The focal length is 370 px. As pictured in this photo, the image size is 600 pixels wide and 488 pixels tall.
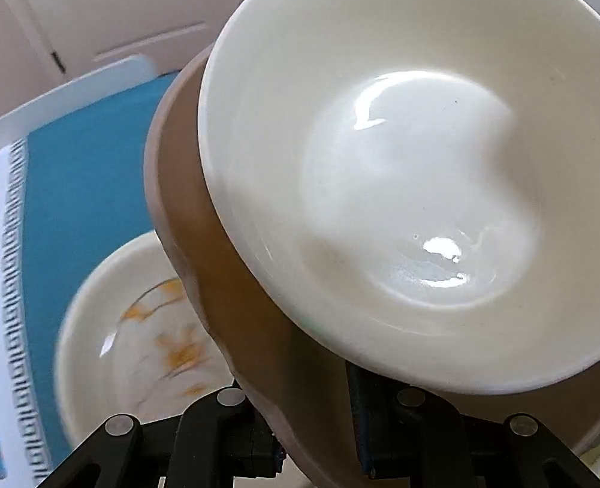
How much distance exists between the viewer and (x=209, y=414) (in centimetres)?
7.4

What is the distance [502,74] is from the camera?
117 millimetres

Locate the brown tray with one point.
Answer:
(214, 226)

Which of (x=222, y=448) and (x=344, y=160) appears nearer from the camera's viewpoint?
(x=222, y=448)

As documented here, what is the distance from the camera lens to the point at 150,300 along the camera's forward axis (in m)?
0.243

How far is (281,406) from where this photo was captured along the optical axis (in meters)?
0.077

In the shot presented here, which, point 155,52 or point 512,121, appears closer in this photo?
point 512,121

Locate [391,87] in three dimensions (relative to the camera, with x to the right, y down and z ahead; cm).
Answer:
(3.4, -5.9, 12.6)

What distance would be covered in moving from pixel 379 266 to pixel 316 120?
0.054m

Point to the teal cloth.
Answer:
[94, 166]

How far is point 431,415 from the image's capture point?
0.070 metres

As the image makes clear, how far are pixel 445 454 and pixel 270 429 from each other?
3.8 centimetres

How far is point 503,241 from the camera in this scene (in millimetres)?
121

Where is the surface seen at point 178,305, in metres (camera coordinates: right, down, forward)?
(-0.084, 0.042, 0.242)

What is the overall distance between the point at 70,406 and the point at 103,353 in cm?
5.1

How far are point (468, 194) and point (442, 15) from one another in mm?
69

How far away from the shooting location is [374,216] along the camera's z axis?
0.415 feet

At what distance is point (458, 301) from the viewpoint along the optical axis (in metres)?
0.116

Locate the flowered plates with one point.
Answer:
(130,334)

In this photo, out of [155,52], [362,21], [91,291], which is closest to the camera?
[362,21]
